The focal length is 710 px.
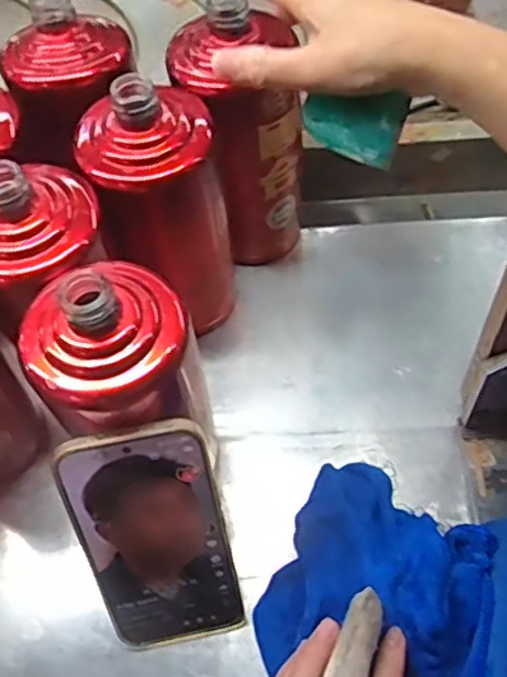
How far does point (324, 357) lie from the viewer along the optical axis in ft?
1.76

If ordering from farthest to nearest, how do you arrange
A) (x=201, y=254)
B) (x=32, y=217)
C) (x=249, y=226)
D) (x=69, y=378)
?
(x=249, y=226)
(x=201, y=254)
(x=32, y=217)
(x=69, y=378)

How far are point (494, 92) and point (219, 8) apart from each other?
17.3 centimetres

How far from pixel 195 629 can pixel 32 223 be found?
254 millimetres

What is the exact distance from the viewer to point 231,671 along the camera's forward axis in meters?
0.42

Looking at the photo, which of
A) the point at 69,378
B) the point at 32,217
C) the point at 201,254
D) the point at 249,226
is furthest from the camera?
the point at 249,226

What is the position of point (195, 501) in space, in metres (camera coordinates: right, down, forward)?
(-0.031, 0.087, 0.376)

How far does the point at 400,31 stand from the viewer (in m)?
0.37

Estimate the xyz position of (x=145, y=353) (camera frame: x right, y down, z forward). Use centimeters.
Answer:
(-5.2, 0.8, 34.9)

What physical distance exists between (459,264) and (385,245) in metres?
0.06

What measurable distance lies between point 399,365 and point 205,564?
8.26 inches

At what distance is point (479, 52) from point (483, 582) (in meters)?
0.29

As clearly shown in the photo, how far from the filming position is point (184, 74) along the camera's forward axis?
44.4 cm

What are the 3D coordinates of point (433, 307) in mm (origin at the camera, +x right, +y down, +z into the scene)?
(142, -24, 557)

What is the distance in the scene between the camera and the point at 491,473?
0.46m

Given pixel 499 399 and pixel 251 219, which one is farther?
pixel 251 219

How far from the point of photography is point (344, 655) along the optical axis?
0.35 metres

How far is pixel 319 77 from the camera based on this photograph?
1.297 feet

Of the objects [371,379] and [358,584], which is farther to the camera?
[371,379]

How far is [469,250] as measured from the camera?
22.56 inches

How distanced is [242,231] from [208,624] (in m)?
0.28

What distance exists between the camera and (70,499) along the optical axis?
0.36 meters

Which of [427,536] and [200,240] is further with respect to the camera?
[200,240]
